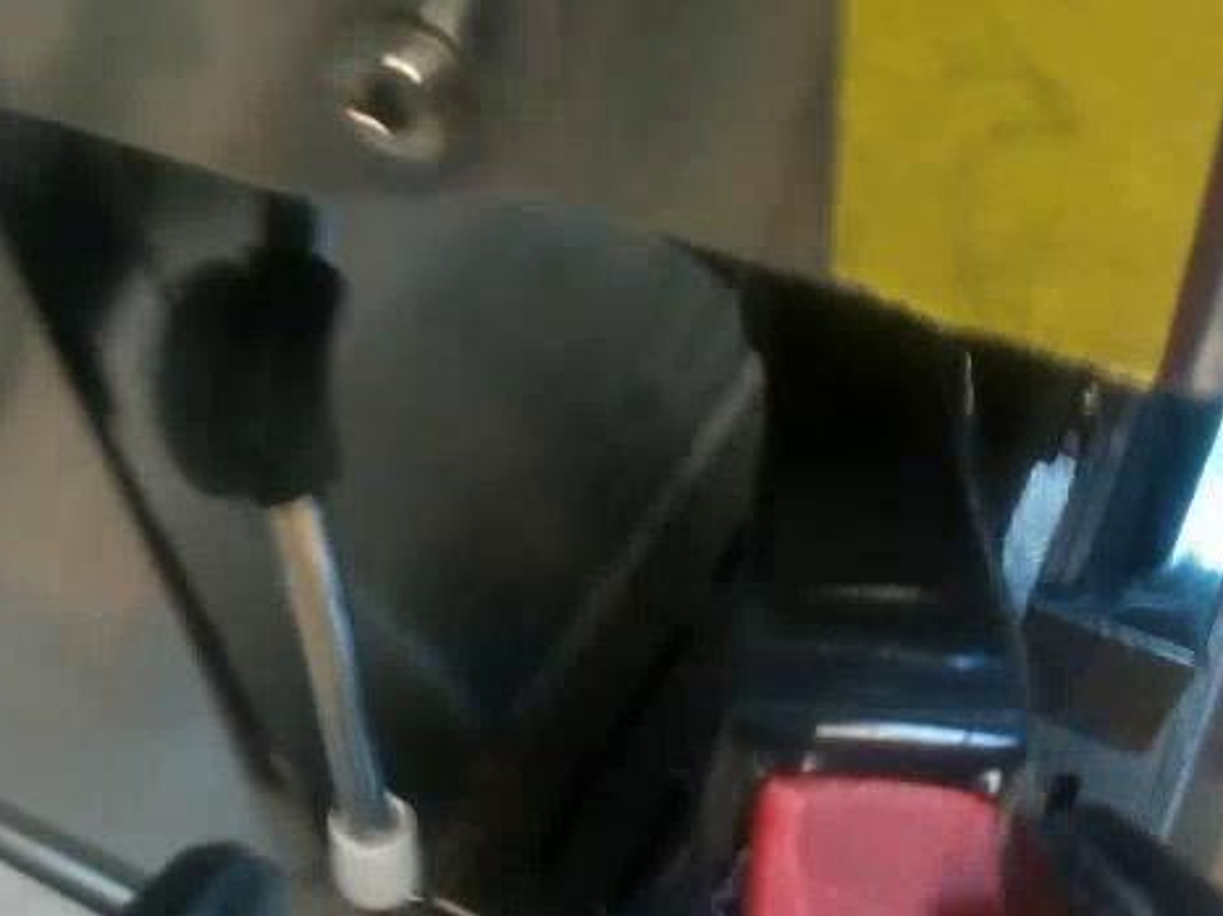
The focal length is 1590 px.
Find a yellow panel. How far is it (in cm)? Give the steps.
Location: (1040, 98)
Endpoints: (840, 128), (1212, 144)
Size in pixels = sqrt((1212 - 840)^2 + (144 - 128)^2) = 372 px
Real size: about 2.5 cm
Distance from the camera = focal length * real size / size in pixels = 1590 * 2.5 / 372 = 10.7 cm
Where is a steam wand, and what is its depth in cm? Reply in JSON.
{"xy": [321, 673], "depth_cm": 23.0}
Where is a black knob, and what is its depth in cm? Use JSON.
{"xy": [253, 368], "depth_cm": 18.1}
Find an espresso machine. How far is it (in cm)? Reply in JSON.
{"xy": [594, 72], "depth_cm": 12.1}
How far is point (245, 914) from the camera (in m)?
0.11
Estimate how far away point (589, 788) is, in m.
0.29
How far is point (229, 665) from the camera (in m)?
0.23
